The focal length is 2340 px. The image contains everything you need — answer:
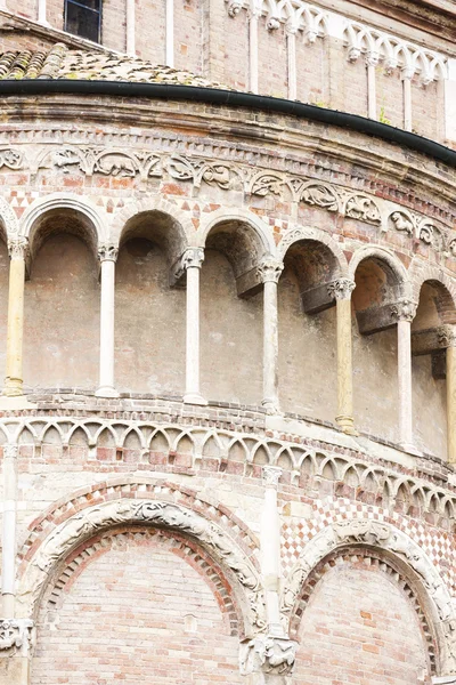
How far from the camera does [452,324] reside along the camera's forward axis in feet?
90.0

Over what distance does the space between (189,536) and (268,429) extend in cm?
149

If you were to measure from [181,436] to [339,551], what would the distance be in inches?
87.6

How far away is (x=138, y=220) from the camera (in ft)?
84.4

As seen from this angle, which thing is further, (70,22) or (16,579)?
(70,22)

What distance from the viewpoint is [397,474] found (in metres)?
26.0

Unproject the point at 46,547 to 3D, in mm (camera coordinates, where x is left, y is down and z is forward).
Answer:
(1872, 2107, 24078)

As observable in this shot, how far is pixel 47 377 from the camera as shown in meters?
25.5

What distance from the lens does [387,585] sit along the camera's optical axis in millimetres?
25781

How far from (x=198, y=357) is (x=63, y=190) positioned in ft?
7.75

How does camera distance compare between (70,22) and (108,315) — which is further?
(70,22)

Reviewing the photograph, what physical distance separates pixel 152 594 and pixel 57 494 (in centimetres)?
143

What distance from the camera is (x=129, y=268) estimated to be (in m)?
26.1

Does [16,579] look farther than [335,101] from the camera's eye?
No

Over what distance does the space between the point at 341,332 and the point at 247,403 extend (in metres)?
1.31

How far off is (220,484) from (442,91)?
9.33 metres

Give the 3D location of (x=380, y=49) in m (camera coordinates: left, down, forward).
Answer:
(-2.06, -3.96, 31.64)

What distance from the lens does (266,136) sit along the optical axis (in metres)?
26.2

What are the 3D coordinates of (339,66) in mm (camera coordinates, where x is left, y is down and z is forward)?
(-1477, -3658, 31078)

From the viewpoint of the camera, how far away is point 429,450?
2739cm

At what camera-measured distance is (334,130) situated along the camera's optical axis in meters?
26.6
